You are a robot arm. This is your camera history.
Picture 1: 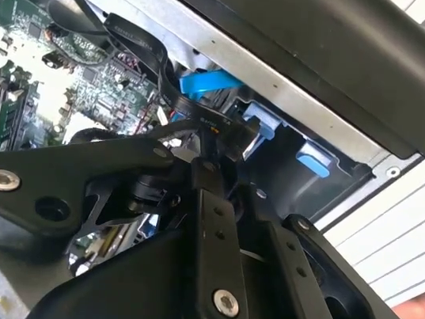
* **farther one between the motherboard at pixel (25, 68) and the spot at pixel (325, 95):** the motherboard at pixel (25, 68)
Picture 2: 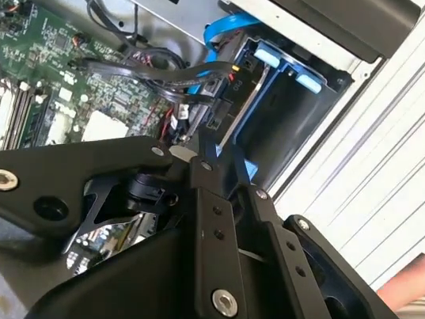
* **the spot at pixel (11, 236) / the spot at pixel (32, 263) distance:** 0.3 inches
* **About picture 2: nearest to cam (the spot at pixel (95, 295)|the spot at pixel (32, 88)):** the spot at pixel (95, 295)
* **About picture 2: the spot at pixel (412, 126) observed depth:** 13.8 inches
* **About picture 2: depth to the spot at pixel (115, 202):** 4.0 inches
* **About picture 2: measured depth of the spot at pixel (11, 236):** 2.5 inches
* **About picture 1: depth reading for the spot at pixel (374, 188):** 5.4 inches
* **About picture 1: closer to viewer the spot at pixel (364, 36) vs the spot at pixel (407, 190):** the spot at pixel (364, 36)
